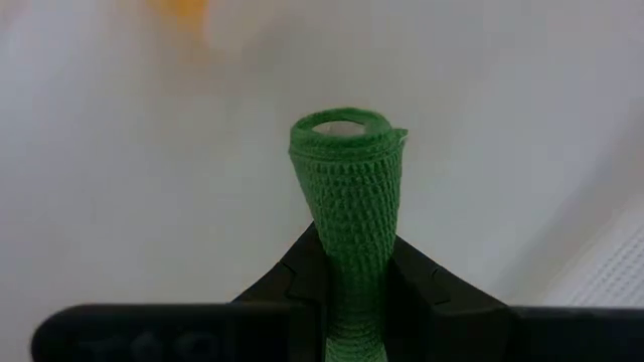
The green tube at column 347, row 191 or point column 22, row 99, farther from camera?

point column 22, row 99

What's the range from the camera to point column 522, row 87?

about 15.4 cm

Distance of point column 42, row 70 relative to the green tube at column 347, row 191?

about 12.8 cm

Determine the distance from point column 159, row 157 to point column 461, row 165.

about 13.6 cm

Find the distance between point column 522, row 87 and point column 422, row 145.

about 5.6 cm

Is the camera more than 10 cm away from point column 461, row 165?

yes

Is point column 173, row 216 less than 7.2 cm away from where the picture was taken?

no

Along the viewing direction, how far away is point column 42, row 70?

about 12.0 cm

